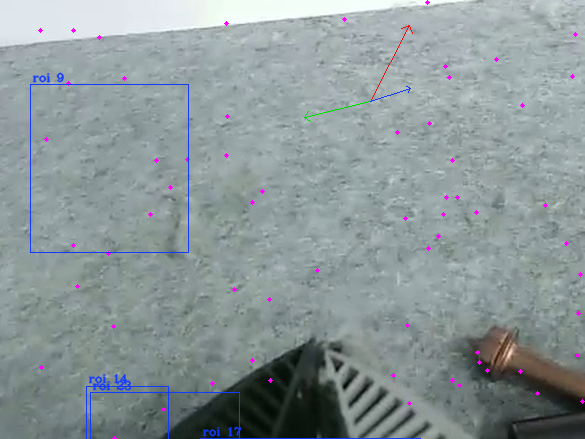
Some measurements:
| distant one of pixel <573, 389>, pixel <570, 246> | pixel <570, 246> |
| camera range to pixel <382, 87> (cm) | 35.9 |
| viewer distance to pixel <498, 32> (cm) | 38.4 |
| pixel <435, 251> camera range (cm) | 26.0 |
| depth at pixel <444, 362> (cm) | 22.0 |
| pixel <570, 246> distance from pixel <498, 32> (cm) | 18.3 |
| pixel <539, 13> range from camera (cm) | 39.5 |
